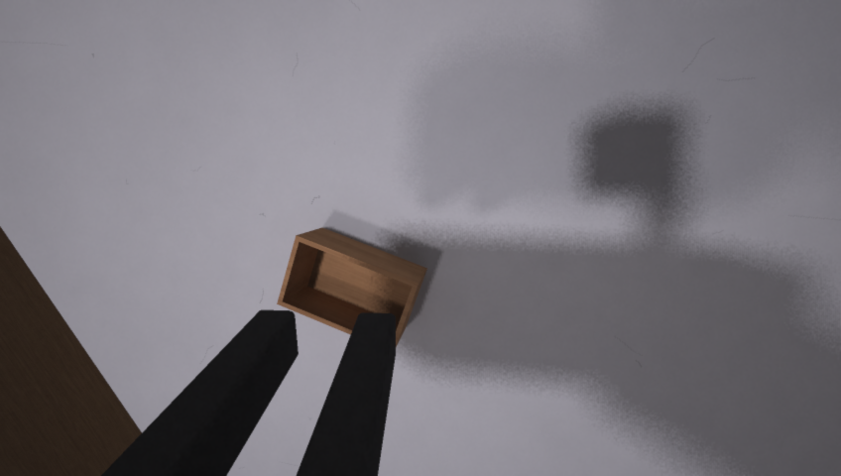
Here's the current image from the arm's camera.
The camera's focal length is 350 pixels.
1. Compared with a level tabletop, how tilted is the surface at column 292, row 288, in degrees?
90 deg.
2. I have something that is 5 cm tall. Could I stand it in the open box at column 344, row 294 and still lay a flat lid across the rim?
No.
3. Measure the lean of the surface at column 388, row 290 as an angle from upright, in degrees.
90 deg.
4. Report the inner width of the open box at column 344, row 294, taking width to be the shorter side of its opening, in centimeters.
3 cm.
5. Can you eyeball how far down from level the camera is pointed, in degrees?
77 deg.
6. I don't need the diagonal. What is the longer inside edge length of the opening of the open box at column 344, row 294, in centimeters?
6 cm.
